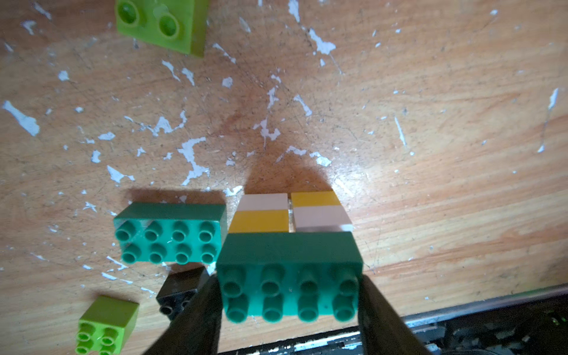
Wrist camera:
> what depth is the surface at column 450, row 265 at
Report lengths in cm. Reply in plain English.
The depth of the surface at column 450, row 265 is 18.0 centimeters.
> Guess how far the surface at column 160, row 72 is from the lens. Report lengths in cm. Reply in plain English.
The camera is separated from the surface at column 160, row 72 by 11.2 centimeters.
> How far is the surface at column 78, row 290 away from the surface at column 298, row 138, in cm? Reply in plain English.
The surface at column 78, row 290 and the surface at column 298, row 138 are 21.2 centimeters apart.
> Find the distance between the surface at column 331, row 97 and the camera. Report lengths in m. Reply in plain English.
The surface at column 331, row 97 has a depth from the camera of 0.122 meters.
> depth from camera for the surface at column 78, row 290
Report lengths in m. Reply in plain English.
The z-distance from the camera to the surface at column 78, row 290 is 0.162 meters.
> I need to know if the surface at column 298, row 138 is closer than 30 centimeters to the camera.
Yes
